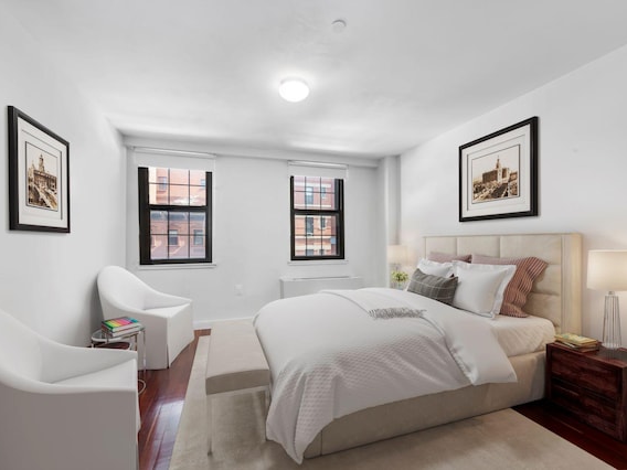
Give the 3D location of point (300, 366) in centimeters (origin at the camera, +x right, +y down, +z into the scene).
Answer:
(-7, 70, 160)

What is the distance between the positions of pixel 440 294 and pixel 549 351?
82 cm

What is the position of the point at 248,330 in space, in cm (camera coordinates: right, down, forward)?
(-51, 75, 240)

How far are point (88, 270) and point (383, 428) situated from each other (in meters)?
2.81

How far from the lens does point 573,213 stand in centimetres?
242

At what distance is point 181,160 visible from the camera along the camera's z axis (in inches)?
158

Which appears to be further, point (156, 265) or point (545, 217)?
point (156, 265)

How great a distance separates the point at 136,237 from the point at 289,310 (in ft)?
8.65

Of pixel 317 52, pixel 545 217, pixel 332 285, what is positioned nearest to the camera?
pixel 317 52

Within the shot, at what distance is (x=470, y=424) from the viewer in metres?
1.97

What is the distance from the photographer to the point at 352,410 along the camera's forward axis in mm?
1595

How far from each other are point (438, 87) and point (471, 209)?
140 cm

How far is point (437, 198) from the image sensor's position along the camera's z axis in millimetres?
3910

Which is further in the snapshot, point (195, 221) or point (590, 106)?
point (195, 221)

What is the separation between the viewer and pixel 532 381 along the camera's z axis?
7.25 ft

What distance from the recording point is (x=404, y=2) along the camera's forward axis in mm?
1671

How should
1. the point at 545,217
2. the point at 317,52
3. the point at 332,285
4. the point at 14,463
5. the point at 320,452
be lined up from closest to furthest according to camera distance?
the point at 14,463 → the point at 320,452 → the point at 317,52 → the point at 545,217 → the point at 332,285

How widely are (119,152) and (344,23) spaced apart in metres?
3.16

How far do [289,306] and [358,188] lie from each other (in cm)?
290

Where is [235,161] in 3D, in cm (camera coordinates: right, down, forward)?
(-110, -104, 429)

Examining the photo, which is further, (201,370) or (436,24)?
(201,370)

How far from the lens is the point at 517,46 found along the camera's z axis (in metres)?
2.07

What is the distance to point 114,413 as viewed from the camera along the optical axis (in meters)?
1.29
